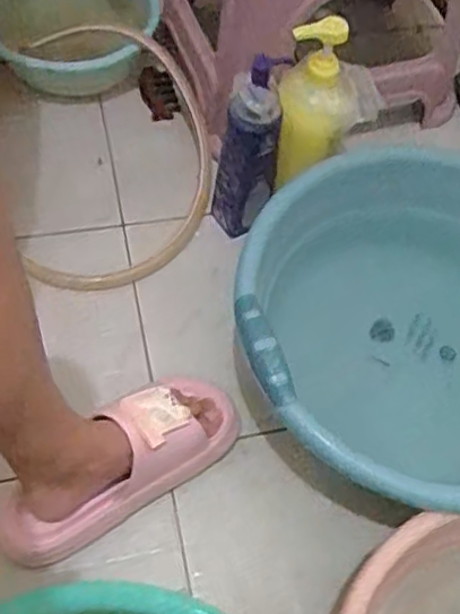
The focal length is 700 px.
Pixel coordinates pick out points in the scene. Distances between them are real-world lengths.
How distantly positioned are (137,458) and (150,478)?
0.03 meters

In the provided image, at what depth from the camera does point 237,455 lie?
71.3 centimetres

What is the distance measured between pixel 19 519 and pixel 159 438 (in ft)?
0.50

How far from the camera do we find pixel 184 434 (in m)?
0.66

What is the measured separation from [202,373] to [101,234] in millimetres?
201

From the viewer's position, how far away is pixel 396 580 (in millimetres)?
589

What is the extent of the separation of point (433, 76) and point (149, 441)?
55.3 centimetres

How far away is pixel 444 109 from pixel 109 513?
637 mm

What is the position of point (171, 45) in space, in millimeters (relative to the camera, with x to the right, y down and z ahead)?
(-71, -313, 845)

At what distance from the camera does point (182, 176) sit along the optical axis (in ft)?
2.76

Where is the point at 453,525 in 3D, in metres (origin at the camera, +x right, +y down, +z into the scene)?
(0.198, 0.193, 0.608)

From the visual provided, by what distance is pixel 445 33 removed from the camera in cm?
80.3

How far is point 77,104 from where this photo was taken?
853 millimetres

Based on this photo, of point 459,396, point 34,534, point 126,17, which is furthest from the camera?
point 126,17

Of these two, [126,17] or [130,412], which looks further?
[126,17]

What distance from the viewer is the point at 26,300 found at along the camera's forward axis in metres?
0.42

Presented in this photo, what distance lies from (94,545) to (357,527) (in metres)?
0.26

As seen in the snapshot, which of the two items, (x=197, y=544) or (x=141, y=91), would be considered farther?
(x=141, y=91)

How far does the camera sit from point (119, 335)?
75.6 centimetres

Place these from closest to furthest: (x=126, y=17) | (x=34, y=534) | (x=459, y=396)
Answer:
(x=34, y=534), (x=459, y=396), (x=126, y=17)

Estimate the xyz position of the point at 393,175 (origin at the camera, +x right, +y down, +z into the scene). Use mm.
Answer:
(171, -137, 728)

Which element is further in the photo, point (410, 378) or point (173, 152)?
point (173, 152)

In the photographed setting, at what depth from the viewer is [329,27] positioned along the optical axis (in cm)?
64.6
